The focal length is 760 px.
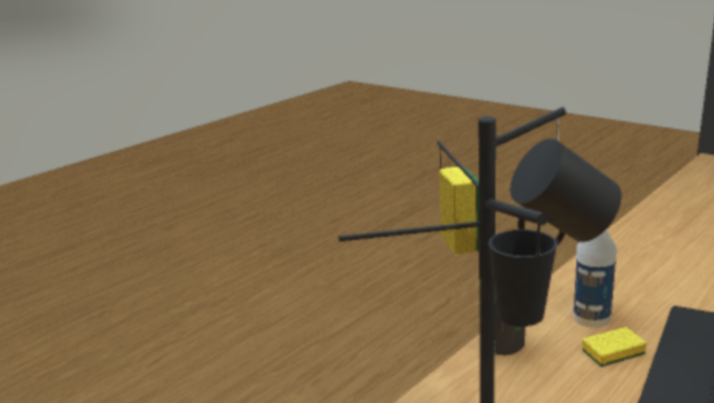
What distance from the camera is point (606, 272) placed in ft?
4.196

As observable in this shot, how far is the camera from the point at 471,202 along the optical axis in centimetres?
106.4

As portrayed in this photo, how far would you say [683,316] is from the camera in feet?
4.277

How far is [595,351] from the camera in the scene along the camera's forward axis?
3.968 feet

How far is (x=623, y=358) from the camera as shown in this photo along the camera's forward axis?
3.972 feet

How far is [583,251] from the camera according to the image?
50.56 inches

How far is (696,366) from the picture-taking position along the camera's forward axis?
116.0cm

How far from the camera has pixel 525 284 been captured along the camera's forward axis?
2.700ft
